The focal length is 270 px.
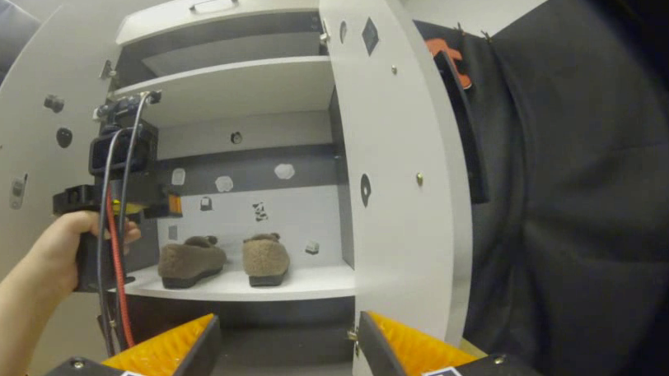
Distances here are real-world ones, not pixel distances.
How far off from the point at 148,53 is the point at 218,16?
0.746ft

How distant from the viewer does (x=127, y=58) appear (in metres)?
0.435

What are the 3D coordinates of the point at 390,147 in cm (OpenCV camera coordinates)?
(5.2, -4.2, 23.8)

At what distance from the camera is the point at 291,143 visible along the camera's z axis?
0.710m

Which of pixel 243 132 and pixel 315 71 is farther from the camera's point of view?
pixel 243 132

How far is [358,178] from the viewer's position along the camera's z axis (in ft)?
1.171

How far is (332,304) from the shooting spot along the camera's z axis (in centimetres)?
63.6

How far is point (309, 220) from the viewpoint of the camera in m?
0.689

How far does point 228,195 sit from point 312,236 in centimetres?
26.0

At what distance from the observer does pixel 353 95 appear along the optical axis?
1.116 ft

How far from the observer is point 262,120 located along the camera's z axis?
71.0cm

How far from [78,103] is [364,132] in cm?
51.0

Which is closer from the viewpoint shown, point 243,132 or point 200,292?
point 200,292

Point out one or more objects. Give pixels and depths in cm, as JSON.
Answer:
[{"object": "shoe cabinet", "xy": [236, 92], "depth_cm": 55.7}]

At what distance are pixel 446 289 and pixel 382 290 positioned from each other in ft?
0.440

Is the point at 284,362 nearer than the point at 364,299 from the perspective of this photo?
No

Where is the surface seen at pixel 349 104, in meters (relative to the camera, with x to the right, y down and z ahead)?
(0.026, -0.138, 0.368)

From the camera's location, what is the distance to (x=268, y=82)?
53.6cm
